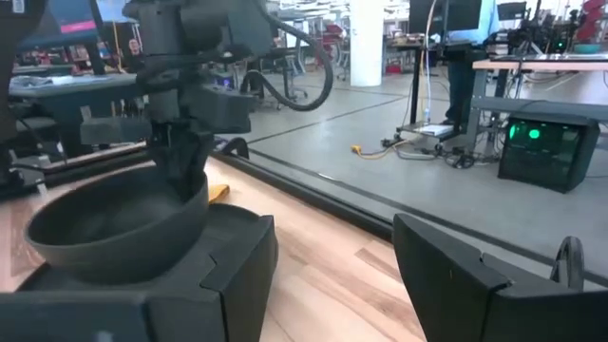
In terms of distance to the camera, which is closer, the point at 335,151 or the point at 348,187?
the point at 348,187

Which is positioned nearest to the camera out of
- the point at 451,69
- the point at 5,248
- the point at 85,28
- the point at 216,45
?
the point at 216,45

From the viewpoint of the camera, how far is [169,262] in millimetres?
270

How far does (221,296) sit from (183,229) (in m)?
0.235

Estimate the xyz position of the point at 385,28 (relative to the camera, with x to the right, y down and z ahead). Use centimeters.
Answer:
(125.6, -225.9, 479.1)

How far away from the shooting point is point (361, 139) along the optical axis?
3.193 m

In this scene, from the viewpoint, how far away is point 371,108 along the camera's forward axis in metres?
4.287

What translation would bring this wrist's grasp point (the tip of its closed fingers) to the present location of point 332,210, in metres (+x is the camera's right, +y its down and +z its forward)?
(0.030, 0.037, 0.347)

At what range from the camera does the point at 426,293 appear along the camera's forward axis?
0.272 feet

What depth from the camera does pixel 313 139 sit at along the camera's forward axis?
330.5 cm

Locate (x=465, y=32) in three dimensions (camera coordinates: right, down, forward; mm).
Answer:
(1377, -1195, 2611)

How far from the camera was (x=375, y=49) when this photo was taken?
477.8 centimetres

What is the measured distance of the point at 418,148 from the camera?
9.457ft

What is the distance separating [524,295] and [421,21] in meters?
3.128

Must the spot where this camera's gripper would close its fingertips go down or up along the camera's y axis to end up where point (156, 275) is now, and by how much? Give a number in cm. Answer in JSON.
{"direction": "down", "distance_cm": 7.0}

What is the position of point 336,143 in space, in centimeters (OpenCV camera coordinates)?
(32.3, -29.0, 312.9)

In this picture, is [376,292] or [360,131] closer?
[376,292]

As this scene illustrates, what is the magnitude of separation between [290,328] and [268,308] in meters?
0.032

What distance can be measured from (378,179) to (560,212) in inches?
44.00

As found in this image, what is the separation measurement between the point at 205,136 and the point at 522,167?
2479 mm

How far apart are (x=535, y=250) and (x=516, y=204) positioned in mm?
475

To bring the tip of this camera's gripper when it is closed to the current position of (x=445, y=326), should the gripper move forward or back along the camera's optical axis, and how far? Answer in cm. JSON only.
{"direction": "back", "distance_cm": 3.4}

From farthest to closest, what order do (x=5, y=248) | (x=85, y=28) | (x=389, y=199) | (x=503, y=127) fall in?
(x=503, y=127), (x=389, y=199), (x=85, y=28), (x=5, y=248)

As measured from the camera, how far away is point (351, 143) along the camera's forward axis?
3097 millimetres

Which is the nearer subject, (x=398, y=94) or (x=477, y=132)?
(x=477, y=132)

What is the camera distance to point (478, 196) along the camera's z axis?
2.037m

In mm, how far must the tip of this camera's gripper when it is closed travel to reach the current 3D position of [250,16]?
240
